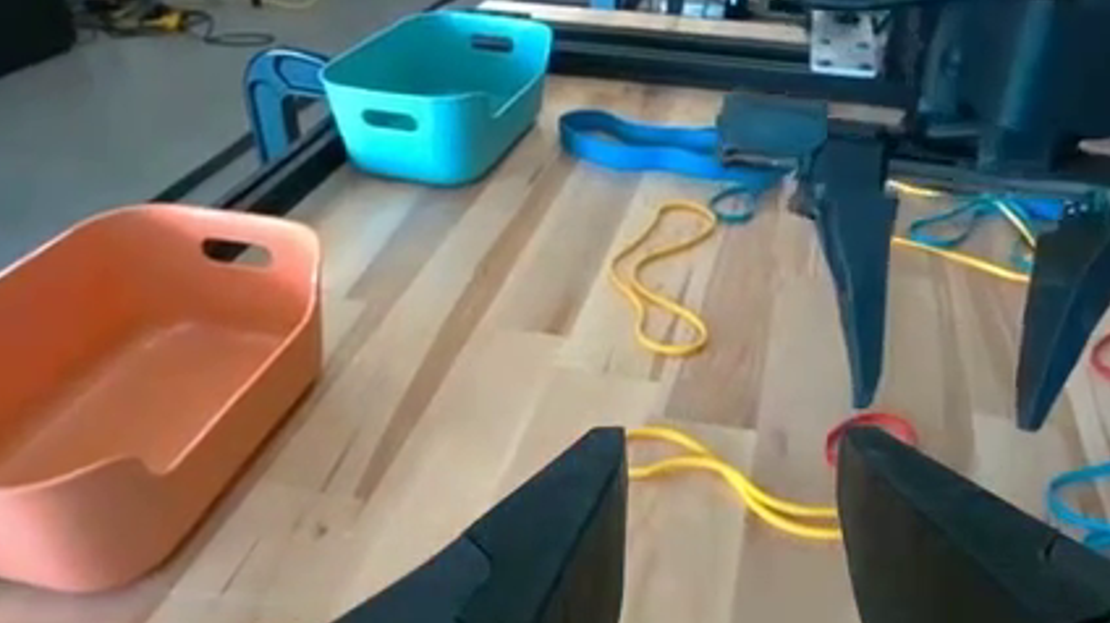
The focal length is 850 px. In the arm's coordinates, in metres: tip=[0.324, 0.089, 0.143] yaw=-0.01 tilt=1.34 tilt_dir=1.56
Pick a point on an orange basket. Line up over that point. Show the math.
Orange basket: at (45, 430)
Spot straight below the gripper: below the picture
Offset right in the picture ≈ -0.245 m
Offset up in the picture ≈ 0.161 m
Picture right, in the arm's axes = (cos(yaw), sin(yaw)) = (cos(-0.01), sin(-0.01)) = (1.000, -0.010)
Picture up, in the arm's axes = (-sin(yaw), cos(yaw)) = (0.010, 1.000)
Move = offset right × picture right + offset up × picture up = -0.245 × (1.000, -0.010) + 0.161 × (0.010, 1.000) = (-0.243, 0.163) m
Target = tip + move = (0.324, 0.089) + (-0.243, 0.163) = (0.081, 0.252) m
Distance to move = √((-0.243)² + 0.163²) = 0.293 m
Lined up to begin with (within 0.02 m)? 0.293 ≥ 0.02, so no
